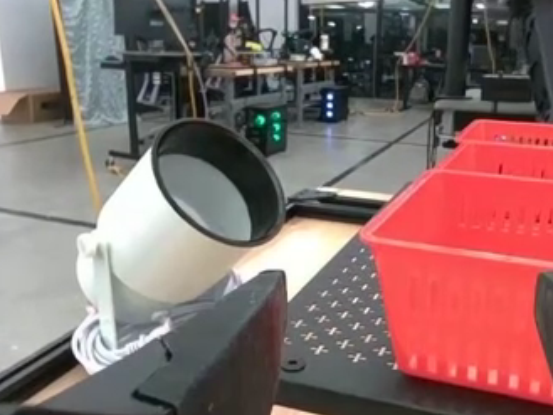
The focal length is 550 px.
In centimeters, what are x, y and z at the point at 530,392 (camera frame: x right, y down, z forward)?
(11.1, 8.1, 22.6)

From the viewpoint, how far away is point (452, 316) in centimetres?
22.9

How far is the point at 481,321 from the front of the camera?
0.732 ft

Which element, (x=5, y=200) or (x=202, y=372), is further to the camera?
(x=5, y=200)

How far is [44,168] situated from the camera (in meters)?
4.595

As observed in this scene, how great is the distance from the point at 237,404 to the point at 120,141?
5461mm

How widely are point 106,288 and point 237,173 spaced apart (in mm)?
135

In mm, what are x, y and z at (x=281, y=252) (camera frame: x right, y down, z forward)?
(9, 57, 699)

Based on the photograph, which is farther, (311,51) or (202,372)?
(311,51)

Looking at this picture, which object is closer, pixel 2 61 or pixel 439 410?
pixel 439 410

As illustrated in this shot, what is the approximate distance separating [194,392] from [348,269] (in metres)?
0.312

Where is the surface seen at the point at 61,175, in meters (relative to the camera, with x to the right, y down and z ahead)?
(-1.621, -0.249, 4.467)

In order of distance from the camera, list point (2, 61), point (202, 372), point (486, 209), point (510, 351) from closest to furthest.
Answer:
point (202, 372), point (510, 351), point (486, 209), point (2, 61)

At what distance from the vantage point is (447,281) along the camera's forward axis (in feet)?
0.715

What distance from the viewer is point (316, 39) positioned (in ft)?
19.582

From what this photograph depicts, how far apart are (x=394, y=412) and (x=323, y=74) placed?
593.1 centimetres

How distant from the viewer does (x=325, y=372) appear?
27.1 centimetres

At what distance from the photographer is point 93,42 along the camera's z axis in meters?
5.279

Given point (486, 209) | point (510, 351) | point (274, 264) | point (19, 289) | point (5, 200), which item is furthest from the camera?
point (5, 200)

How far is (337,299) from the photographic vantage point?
338 millimetres

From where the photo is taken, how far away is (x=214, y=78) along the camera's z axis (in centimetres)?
455.0

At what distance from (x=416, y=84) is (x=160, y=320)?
5.870 m

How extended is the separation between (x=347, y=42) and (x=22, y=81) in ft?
10.828
